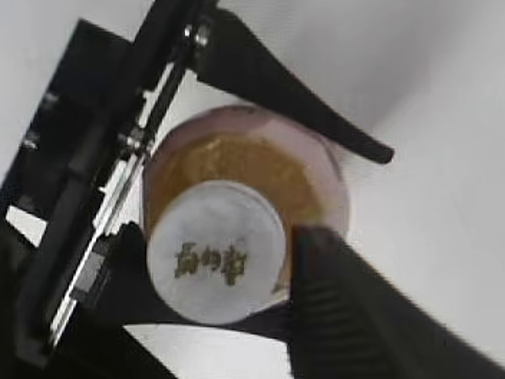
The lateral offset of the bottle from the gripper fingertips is 1.7 cm to the right.
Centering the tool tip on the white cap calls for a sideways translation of 1.5 cm to the right.
